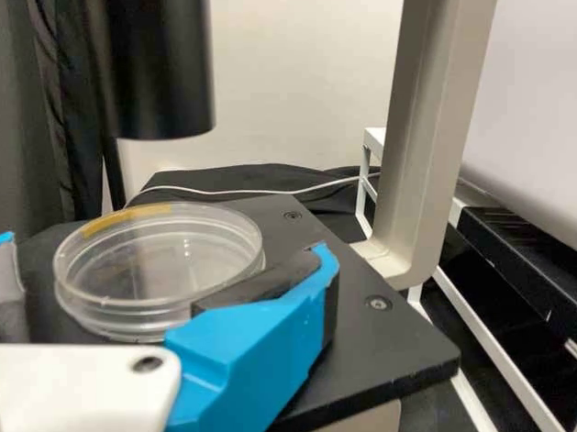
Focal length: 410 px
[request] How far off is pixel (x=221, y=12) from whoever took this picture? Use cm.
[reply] Pixel (x=221, y=12) sits about 76 centimetres away.
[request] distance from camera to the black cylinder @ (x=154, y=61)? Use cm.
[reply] Roughly 14 centimetres.
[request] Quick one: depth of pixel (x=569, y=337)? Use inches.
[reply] 9 inches.
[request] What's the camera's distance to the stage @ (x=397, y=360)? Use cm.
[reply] 16 centimetres or so.
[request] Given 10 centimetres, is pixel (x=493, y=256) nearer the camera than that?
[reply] No
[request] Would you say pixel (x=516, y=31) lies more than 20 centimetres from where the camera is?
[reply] Yes
